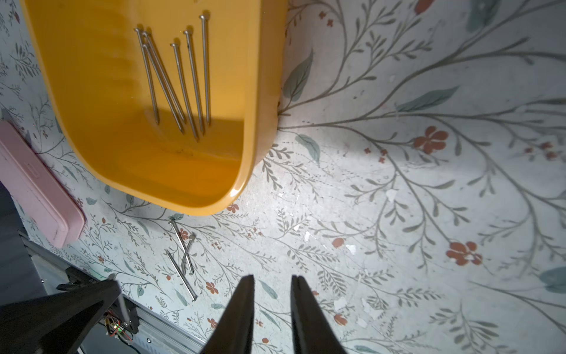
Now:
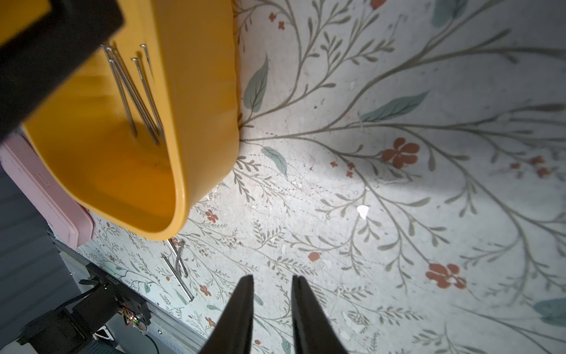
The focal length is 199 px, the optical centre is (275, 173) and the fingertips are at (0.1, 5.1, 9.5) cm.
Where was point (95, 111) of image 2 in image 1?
[122, 93]
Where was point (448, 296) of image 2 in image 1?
[465, 273]
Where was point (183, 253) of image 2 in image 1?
[192, 247]
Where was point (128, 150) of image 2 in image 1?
[149, 136]
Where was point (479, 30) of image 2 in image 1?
[504, 37]
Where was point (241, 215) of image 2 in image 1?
[265, 203]
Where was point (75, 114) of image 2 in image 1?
[103, 94]
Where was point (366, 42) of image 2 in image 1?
[407, 42]
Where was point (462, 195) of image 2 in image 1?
[483, 177]
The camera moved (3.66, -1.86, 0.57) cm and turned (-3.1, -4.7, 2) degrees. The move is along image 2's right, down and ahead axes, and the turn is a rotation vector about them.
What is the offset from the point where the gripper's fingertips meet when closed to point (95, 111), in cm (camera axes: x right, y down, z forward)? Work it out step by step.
In image 1: (122, 93)
Lens distortion: small
Without the rotation = (122, 93) rotated by (3.1, 4.7, -2) degrees = (141, 90)
Shift in x = 141 - 95 = 46 px
Pixels from centre = 141 - 275 = -134 px
Depth = (focal length * move right - pixels from centre * move ahead) / shift = (199 * 3.66 - (-134) * 0.57) / 46 = (728.34 - (-76.38)) / 46 = 804.72 / 46 = 17.5 cm
Right of the camera ~ -15.9 cm
Down from the camera ~ -5.1 cm
From the fingertips = (right, down, depth) - fingertips = (-15.9, -5.1, 17.5) - (0.1, 5.1, 9.5) = (-16.0, -10.2, 8.0) cm
Would closing now pinch that exact spot? no
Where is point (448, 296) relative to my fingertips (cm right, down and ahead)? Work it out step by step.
In image 1: (465, 273)
Lens distortion: small
Without the rotation = (465, 273) rotated by (3.1, 4.7, -2) degrees = (497, 261)
Shift in x = 497 - 448 = 49 px
Pixels from centre = 497 - 275 = 222 px
Depth = (focal length * move right - pixels from centre * move ahead) / shift = (199 * 3.66 - 222 * 0.57) / 49 = (728.34 - 126.54) / 49 = 601.8 / 49 = 12.3 cm
Right of the camera ~ 10.8 cm
Down from the camera ~ 7.2 cm
From the fingertips = (right, down, depth) - fingertips = (10.8, 7.2, 12.3) - (0.1, 5.1, 9.5) = (10.7, 2.1, 2.8) cm
Would closing now pinch that exact spot? no
